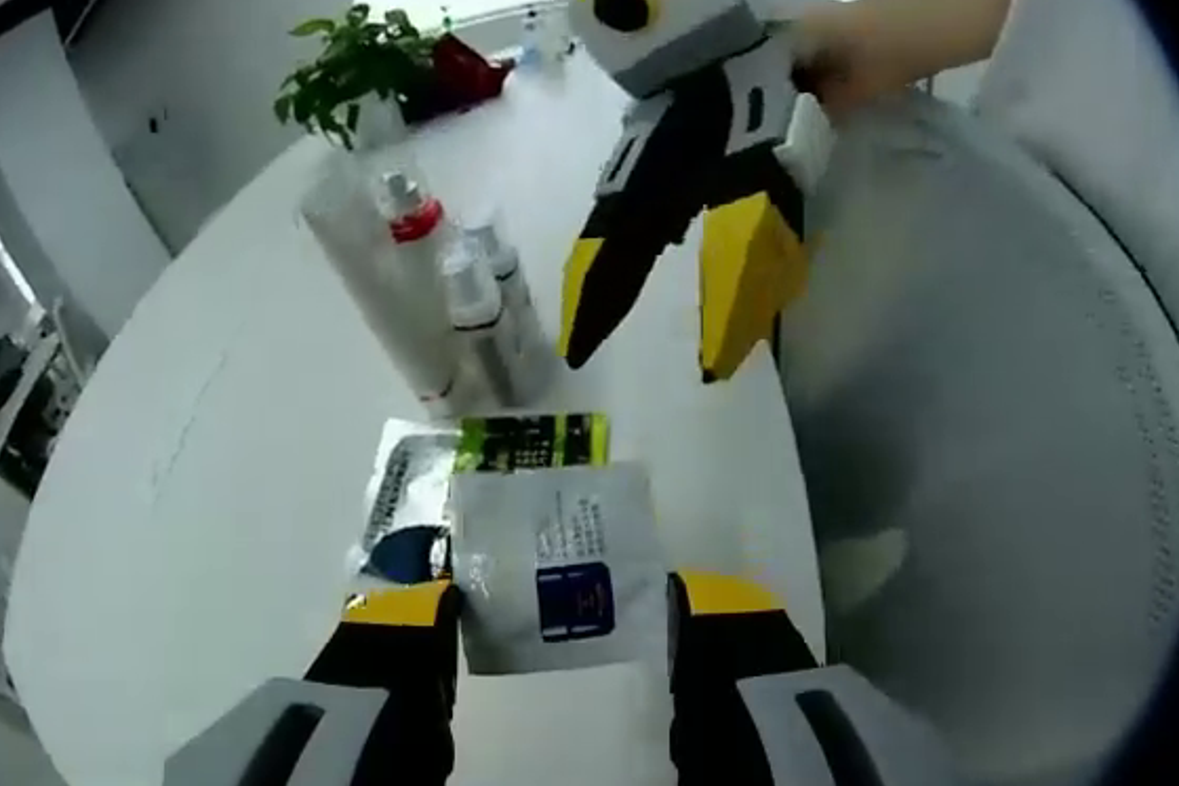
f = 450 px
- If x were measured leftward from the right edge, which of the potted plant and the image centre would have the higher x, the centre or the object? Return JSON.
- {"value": "the object"}
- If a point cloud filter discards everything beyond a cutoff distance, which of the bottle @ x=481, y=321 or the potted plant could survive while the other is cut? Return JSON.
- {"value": "the bottle"}
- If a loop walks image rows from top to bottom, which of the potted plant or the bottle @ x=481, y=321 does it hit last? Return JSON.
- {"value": "the bottle"}
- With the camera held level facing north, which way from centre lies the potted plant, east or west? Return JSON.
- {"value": "west"}
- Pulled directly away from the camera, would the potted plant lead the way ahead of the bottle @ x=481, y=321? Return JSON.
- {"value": "yes"}
